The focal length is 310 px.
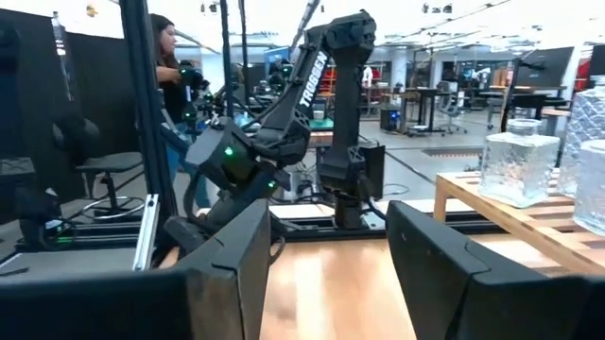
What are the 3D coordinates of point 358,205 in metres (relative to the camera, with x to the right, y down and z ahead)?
(0.113, 0.074, 0.601)

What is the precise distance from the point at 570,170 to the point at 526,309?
15.74 inches

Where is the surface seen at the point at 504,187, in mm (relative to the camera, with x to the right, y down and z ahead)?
(224, 22, 335)

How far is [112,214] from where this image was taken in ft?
7.934

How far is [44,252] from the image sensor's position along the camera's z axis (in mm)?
577

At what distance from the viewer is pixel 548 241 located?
0.263 metres

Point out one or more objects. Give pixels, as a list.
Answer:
- person (175,76)

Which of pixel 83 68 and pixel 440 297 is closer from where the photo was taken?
pixel 440 297

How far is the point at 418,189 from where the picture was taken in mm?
3283

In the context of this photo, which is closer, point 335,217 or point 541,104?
point 335,217

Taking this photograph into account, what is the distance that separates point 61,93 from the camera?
2.769 m

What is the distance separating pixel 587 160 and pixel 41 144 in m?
3.306

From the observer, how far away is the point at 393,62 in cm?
516.8

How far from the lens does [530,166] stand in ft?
1.034

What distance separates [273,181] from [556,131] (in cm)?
398.8

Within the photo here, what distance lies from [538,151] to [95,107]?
148.76 inches

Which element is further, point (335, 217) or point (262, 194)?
point (335, 217)

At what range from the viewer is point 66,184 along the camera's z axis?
9.122ft
